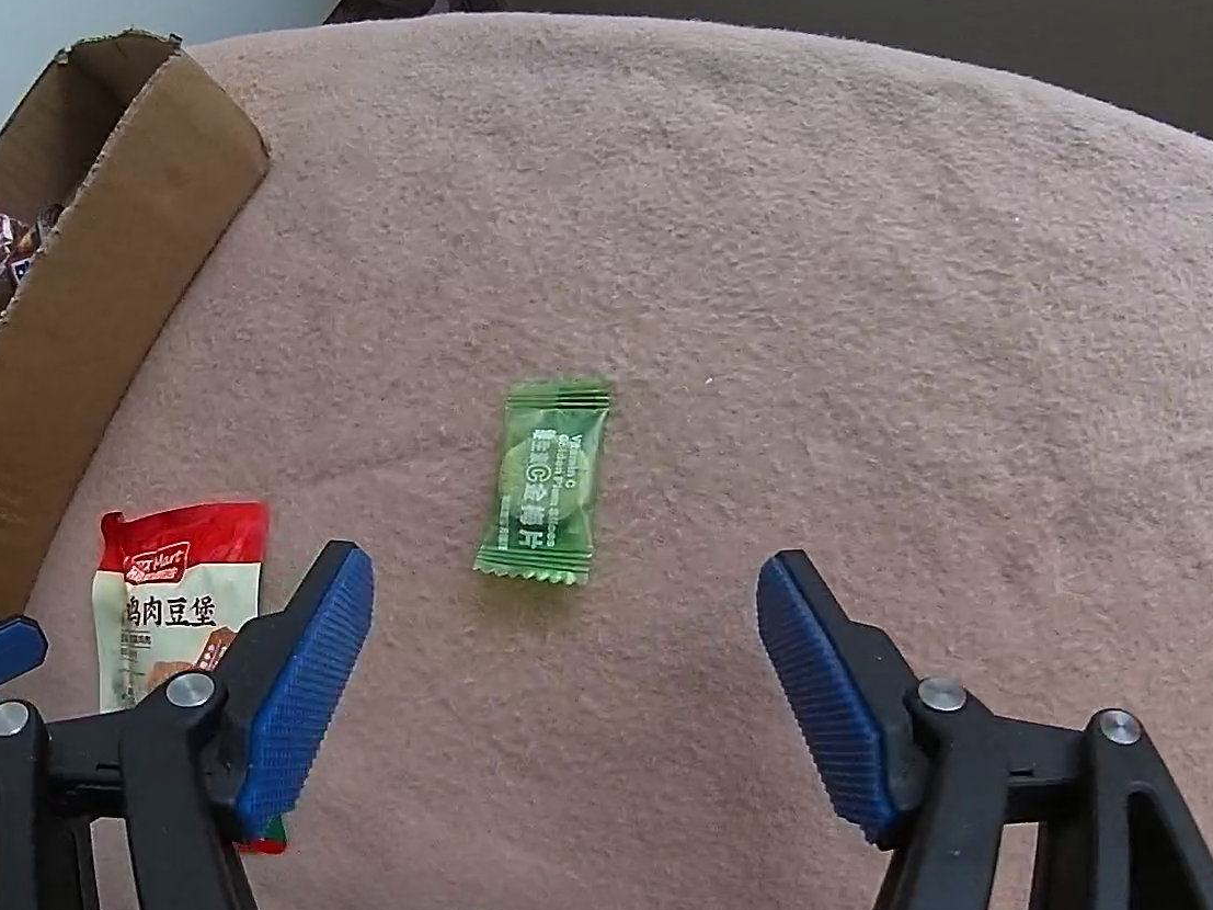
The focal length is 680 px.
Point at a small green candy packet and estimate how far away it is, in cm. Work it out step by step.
Location: (546, 482)
Opposite edges: (498, 470), (595, 483)
Span in pixels = √((595 − 498)² + (483 − 470)²) = 98 px
Real span ≈ 2.1 cm
Distance = focal length × real span / span in pixels = 680 × 2.1 / 98 = 14.6 cm
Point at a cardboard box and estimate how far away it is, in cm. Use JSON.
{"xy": [126, 136], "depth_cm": 16.6}
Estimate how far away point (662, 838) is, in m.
0.11
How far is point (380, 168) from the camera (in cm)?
20.3
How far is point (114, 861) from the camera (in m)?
0.14
